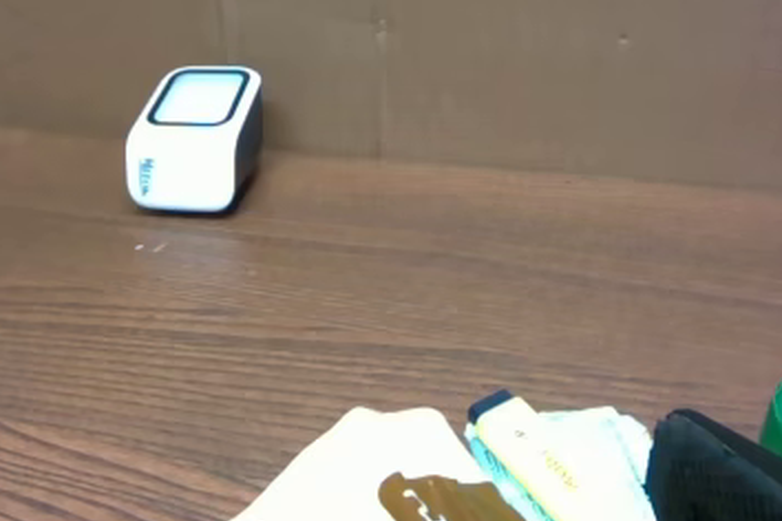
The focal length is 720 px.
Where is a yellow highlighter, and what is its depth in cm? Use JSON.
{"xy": [553, 469], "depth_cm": 27.9}
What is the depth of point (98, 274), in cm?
49.9
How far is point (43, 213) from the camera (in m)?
0.59
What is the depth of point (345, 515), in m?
0.26
